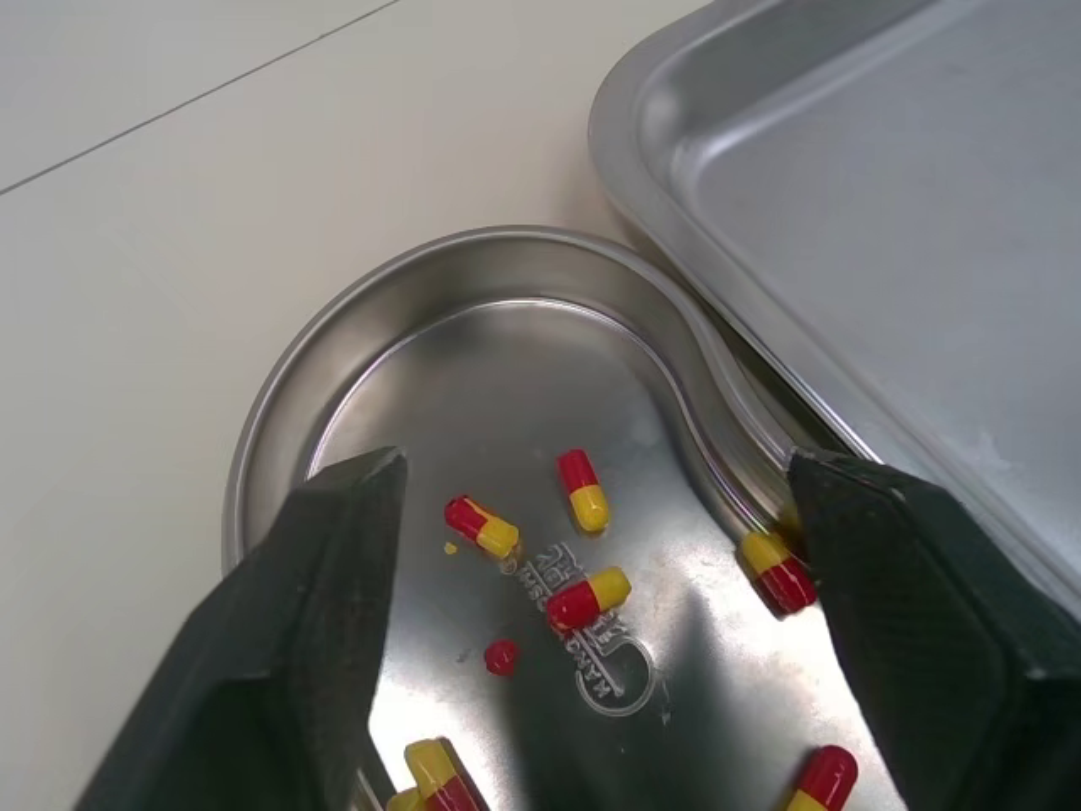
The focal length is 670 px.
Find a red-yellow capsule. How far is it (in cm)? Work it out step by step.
Location: (576, 607)
Edge pixels: (550, 619), (629, 582)
Span in pixels = sqrt((629 - 550)^2 + (619 - 582)^2) = 87 px
Physical span: about 1.8 cm
Depth = focal length * physical span / span in pixels = 670 * 1.8 / 87 = 13.9 cm
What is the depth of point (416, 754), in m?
0.13
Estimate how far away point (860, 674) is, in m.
0.08
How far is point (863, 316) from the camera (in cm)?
16.4
